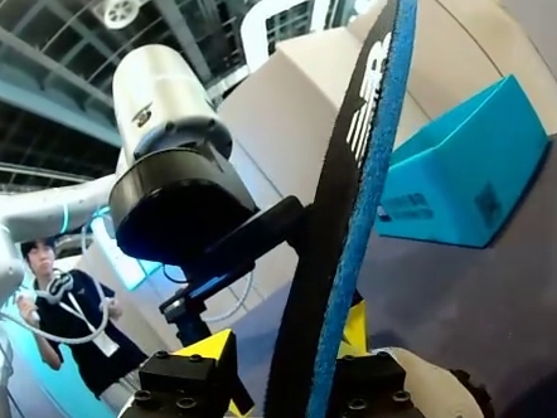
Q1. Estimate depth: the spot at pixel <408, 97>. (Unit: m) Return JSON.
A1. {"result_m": 1.77}

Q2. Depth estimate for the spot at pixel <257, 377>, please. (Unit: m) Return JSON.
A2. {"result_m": 0.38}

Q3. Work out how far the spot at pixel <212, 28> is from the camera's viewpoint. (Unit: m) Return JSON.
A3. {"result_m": 4.56}

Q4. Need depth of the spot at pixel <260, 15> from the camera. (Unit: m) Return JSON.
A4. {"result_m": 4.16}

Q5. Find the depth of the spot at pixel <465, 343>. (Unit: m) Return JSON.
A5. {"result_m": 0.17}

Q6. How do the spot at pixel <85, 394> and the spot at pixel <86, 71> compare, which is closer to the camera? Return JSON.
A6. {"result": "spot at pixel <85, 394>"}

